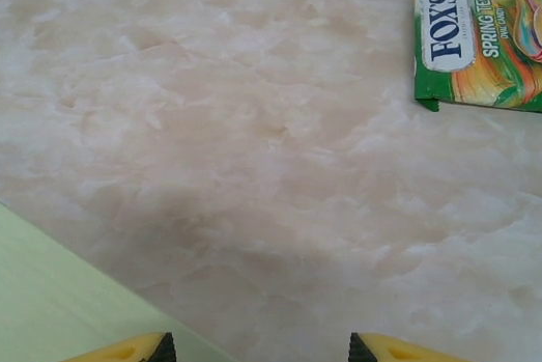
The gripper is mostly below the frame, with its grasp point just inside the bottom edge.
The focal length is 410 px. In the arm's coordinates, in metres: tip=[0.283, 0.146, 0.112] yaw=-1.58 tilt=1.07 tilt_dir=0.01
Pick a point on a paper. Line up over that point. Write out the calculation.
Paper: pixel (17, 306)
Where the gripper would land: (263, 356)
Offset right in the image ~ -0.062 m
Offset up in the image ~ 0.012 m
Image right, in the arm's axes = (cos(yaw), sin(yaw)) = (cos(-1.58), sin(-1.58)) = (-0.009, -1.000)
Image up, in the arm's axes = (-sin(yaw), cos(yaw)) = (1.000, -0.009)
Move = offset right * image right + offset up * image up = -0.062 * (-0.009, -1.000) + 0.012 * (1.000, -0.009) = (0.013, 0.062) m
New position = tip + move = (0.283, 0.146) + (0.013, 0.062) = (0.296, 0.208) m
Distance to move = sqrt(0.013**2 + 0.062**2) = 0.063 m
Already lined up (within 0.02 m)? 0.063 >= 0.02, so no
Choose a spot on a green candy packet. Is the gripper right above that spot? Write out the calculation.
Green candy packet: pixel (493, 49)
Where the gripper would land: (263, 356)
Offset right in the image ~ 0.158 m
Offset up in the image ~ 0.218 m
Image right, in the arm's axes = (cos(yaw), sin(yaw)) = (cos(-1.58), sin(-1.58)) = (-0.009, -1.000)
Image up, in the arm's axes = (-sin(yaw), cos(yaw)) = (1.000, -0.009)
Move = offset right * image right + offset up * image up = 0.158 * (-0.009, -1.000) + 0.218 * (1.000, -0.009) = (0.217, -0.160) m
New position = tip + move = (0.283, 0.146) + (0.217, -0.160) = (0.500, -0.014) m
Distance to move = sqrt(0.217**2 + (-0.160)**2) = 0.270 m
Lined up (within 0.02 m)? 0.270 >= 0.02, so no
